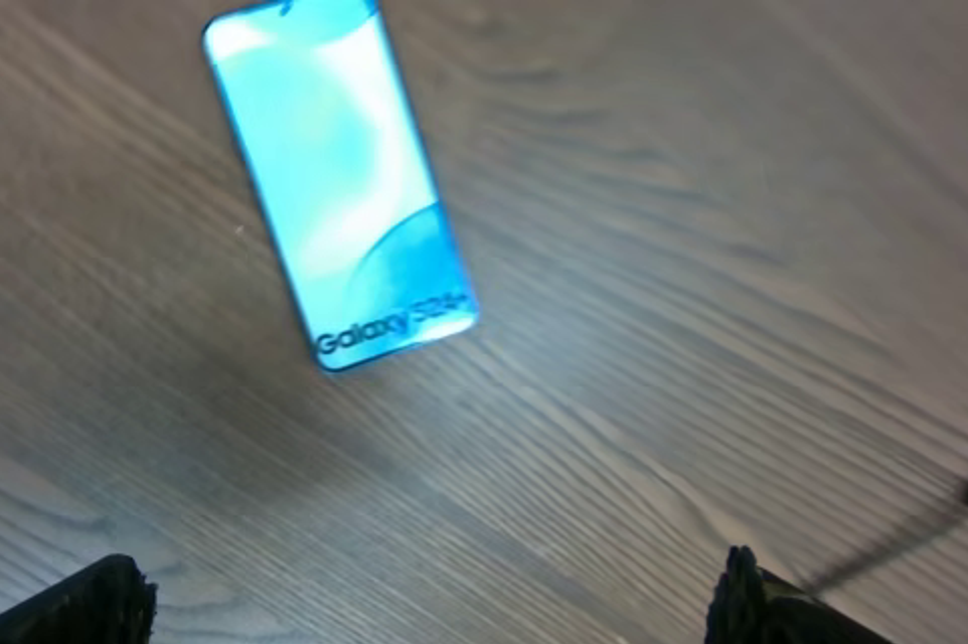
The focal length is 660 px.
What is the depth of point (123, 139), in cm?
27.8
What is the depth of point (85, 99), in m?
0.275
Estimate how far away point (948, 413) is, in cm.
34.8
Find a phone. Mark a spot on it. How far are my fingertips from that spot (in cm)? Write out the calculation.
Where the fingertips would meet: at (434, 595), depth ≈ 9.5 cm
Phone: at (298, 51), depth ≈ 27.5 cm
Ahead = object depth − fingertip depth = 27.5 − 9.5 = 18.0 cm
Right of the fingertips ≈ -5.9 cm
Down from the fingertips ≈ -16.6 cm
Straight-line distance = √(ahead² + right² + down²) = √(18.0² + (-5.9)² + (-16.6)²) = 25.2 cm
